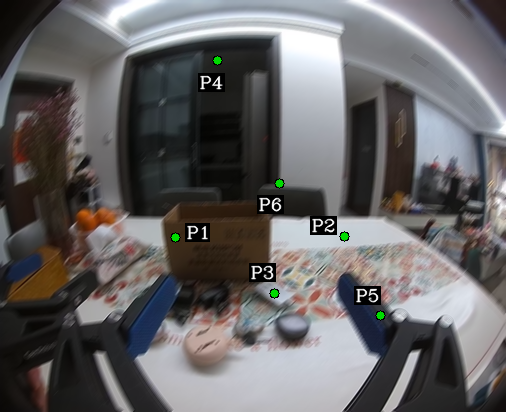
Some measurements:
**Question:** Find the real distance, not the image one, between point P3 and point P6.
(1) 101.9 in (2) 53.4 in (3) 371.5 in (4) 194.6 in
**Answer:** 2

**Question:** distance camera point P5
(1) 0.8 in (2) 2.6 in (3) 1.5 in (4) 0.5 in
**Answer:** 2

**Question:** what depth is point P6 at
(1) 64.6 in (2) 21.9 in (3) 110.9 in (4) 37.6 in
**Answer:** 1

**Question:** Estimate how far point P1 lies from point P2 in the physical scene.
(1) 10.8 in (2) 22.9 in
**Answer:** 2

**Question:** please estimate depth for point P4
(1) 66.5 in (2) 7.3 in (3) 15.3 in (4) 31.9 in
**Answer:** 1

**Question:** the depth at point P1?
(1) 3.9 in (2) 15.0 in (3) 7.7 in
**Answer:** 2

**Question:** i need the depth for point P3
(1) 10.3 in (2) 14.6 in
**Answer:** 2

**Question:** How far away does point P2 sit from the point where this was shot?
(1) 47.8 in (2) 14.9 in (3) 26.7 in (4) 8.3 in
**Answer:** 3

